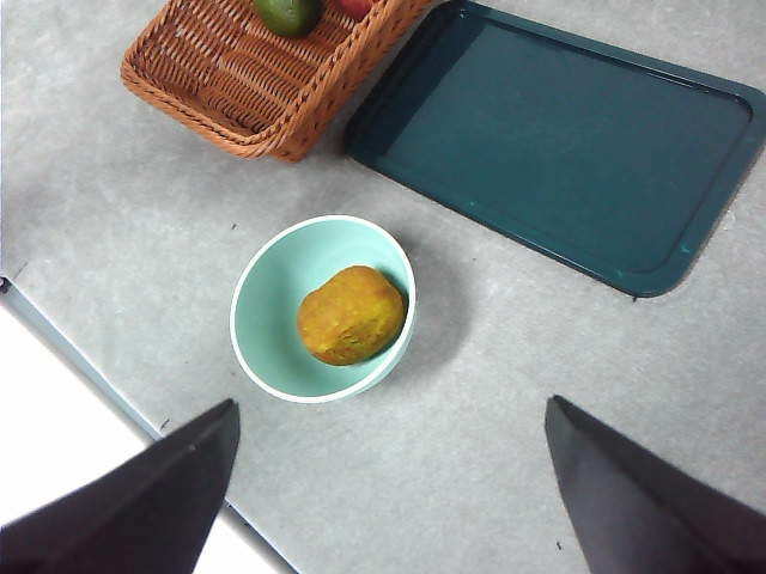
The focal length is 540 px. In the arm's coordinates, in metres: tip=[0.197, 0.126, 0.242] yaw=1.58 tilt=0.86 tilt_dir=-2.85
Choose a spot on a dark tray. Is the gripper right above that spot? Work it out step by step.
Dark tray: at (605, 156)
Going straight down, the gripper lands at: (506, 492)
Gap right in the picture ≈ 0.084 m
Gap up in the picture ≈ 0.213 m
Picture right, in the arm's axes = (cos(yaw), sin(yaw)) = (cos(1.58), sin(1.58)) = (-0.009, 1.000)
Picture up, in the arm's axes = (-sin(yaw), cos(yaw)) = (-1.000, -0.009)
Move = gap right · picture right + gap up · picture up = 0.084 · (-0.009, 1.000) + 0.213 · (-1.000, -0.009) = (-0.214, 0.082) m
Goal = tip + move = (0.197, 0.126) + (-0.214, 0.082) = (-0.017, 0.208) m
Length of the move = √((-0.214)² + 0.082²) = 0.229 m
Lined up (within 0.02 m)? 0.229 ≥ 0.02, so no
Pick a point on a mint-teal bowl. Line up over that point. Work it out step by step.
Mint-teal bowl: at (309, 251)
Going straight down, the gripper lands at: (506, 492)
Gap right in the picture ≈ -0.119 m
Gap up in the picture ≈ 0.154 m
Picture right, in the arm's axes = (cos(yaw), sin(yaw)) = (cos(1.58), sin(1.58)) = (-0.009, 1.000)
Picture up, in the arm's axes = (-sin(yaw), cos(yaw)) = (-1.000, -0.009)
Move = gap right · picture right + gap up · picture up = -0.119 · (-0.009, 1.000) + 0.154 · (-1.000, -0.009) = (-0.153, -0.120) m
Goal = tip + move = (0.197, 0.126) + (-0.153, -0.120) = (0.044, 0.006) m
Length of the move = √((-0.153)² + (-0.120)²) = 0.194 m
Already lined up (within 0.02 m)? 0.194 ≥ 0.02, so no
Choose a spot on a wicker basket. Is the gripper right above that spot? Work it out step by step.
Wicker basket: at (254, 90)
Going straight down, the gripper lands at: (506, 492)
Gap right in the picture ≈ -0.191 m
Gap up in the picture ≈ 0.334 m
Picture right, in the arm's axes = (cos(yaw), sin(yaw)) = (cos(1.58), sin(1.58)) = (-0.009, 1.000)
Picture up, in the arm's axes = (-sin(yaw), cos(yaw)) = (-1.000, -0.009)
Move = gap right · picture right + gap up · picture up = -0.191 · (-0.009, 1.000) + 0.334 · (-1.000, -0.009) = (-0.332, -0.194) m
Goal = tip + move = (0.197, 0.126) + (-0.332, -0.194) = (-0.135, -0.068) m
Length of the move = √((-0.332)² + (-0.194)²) = 0.385 m
Lined up (within 0.02 m)? 0.385 ≥ 0.02, so no
